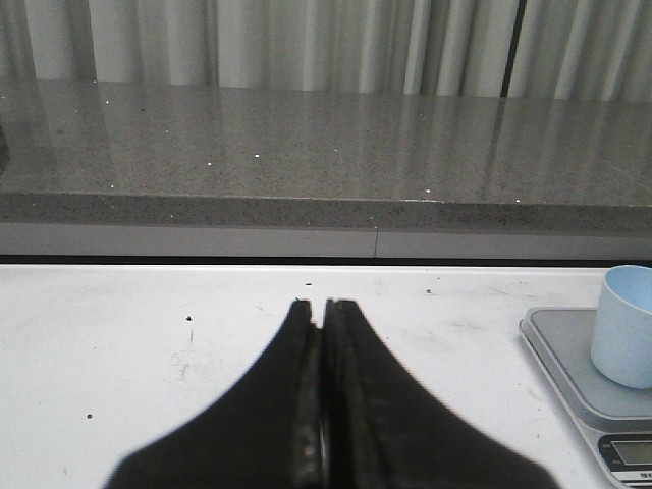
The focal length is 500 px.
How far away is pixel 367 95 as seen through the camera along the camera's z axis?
1.147 meters

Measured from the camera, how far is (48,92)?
1.040m

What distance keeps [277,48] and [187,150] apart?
0.520 meters

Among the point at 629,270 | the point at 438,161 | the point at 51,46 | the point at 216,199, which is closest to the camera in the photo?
the point at 629,270

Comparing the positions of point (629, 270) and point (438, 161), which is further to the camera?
point (438, 161)

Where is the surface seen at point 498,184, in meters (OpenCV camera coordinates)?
(0.230, -0.050, 0.671)

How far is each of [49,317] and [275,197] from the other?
0.911 ft

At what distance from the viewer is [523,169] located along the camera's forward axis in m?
0.728

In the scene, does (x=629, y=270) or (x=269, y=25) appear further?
(x=269, y=25)

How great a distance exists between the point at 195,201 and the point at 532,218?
420 millimetres

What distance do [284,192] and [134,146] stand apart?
0.285 m

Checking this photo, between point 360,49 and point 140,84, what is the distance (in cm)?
50.6

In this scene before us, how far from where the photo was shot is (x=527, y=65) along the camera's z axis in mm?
1157

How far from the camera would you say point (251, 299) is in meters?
0.579

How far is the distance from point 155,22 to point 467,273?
88.4 centimetres

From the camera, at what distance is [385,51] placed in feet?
3.740

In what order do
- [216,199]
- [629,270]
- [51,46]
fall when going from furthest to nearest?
1. [51,46]
2. [216,199]
3. [629,270]

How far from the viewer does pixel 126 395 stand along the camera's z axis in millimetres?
441

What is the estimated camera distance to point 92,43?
1133mm

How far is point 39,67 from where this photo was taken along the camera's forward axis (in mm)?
1119

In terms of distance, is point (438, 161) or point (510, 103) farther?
point (510, 103)

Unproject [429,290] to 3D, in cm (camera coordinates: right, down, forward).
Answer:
(12.5, 8.4, 60.8)

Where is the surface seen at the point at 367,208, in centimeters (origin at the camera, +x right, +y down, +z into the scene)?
(5.0, -1.7, 61.9)
